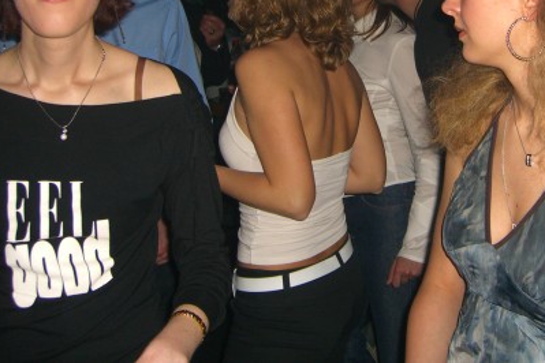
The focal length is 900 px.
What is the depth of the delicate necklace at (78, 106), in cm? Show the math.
Edge pixels: (98, 41), (61, 140)
True size ≈ 14.1 cm
Apparent size = √((98 - 61)² + (140 - 41)²) = 106 px
Distance = focal length · true size / apparent size = 900 · 14.1 / 106 = 119.7 cm
